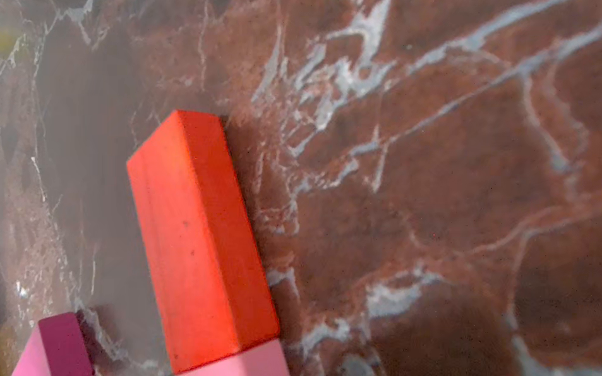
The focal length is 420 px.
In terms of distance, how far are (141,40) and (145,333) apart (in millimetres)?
96

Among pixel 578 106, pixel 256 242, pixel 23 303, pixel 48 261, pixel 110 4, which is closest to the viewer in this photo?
pixel 578 106

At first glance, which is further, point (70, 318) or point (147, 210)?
point (70, 318)

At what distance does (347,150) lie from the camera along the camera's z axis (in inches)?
3.74

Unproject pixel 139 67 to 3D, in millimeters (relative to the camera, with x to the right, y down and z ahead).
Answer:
(-57, -40, 153)

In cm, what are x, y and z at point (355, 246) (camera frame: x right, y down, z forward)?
(1.2, 1.2, 9.4)

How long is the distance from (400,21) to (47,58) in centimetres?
19.1

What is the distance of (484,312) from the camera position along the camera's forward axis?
0.076m

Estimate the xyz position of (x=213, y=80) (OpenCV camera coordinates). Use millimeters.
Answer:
(-25, -30, 125)

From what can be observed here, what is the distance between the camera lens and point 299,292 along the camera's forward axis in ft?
0.345

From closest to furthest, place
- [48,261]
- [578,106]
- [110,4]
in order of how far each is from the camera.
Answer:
[578,106] < [110,4] < [48,261]

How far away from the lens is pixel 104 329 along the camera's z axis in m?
0.173

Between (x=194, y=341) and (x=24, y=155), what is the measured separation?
178 millimetres

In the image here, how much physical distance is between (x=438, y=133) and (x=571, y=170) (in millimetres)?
23

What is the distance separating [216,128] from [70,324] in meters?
0.122

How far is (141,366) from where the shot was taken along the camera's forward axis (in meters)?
0.155

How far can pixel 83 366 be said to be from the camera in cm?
17.9

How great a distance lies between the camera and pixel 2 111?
25.4 cm

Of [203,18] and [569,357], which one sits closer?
[569,357]

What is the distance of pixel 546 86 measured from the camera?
69mm

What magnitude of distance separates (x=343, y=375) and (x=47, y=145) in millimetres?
184

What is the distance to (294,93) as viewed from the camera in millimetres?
105

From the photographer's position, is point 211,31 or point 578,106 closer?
point 578,106
